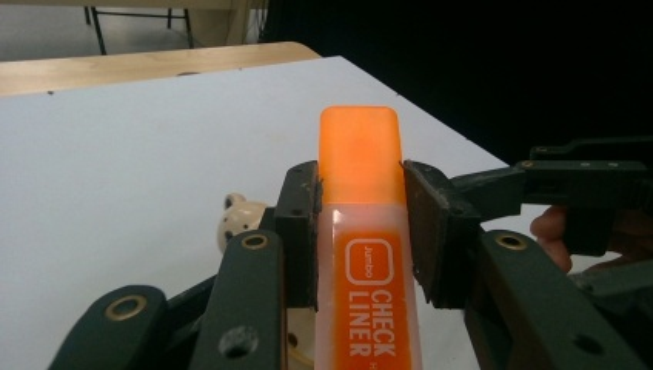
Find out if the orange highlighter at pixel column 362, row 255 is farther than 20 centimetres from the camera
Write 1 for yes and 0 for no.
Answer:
0
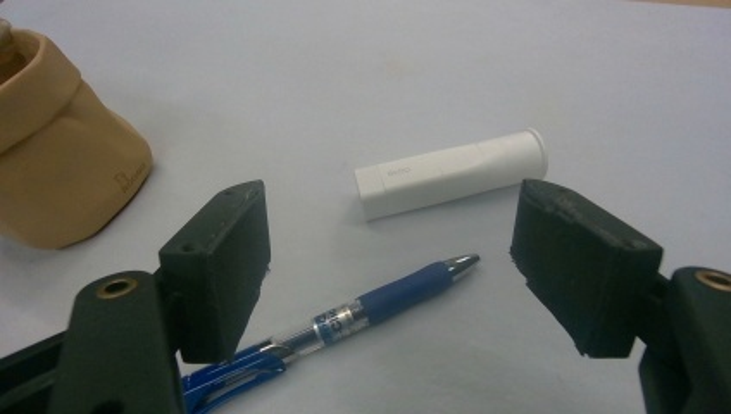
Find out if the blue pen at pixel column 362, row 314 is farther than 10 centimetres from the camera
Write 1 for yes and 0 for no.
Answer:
1
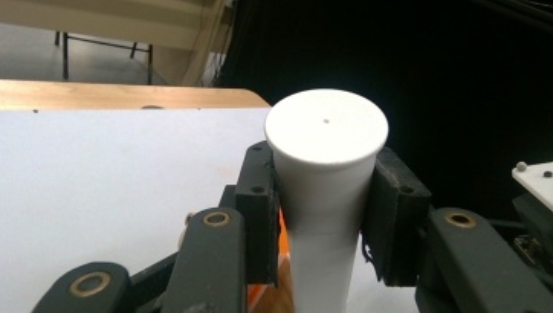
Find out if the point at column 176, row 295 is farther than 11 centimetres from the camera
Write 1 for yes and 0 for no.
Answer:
0
